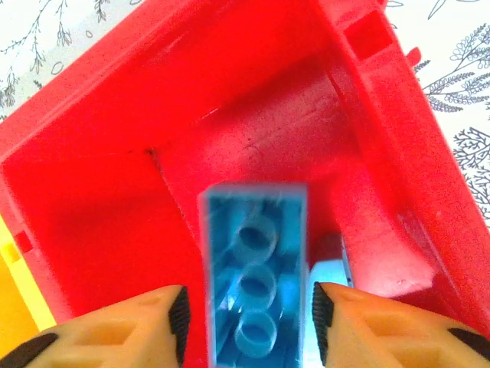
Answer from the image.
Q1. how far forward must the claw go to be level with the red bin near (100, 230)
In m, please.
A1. about 0.026 metres

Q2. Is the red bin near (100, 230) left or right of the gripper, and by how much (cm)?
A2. left by 5.7 centimetres

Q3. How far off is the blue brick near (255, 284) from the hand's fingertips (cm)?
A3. about 0.9 centimetres

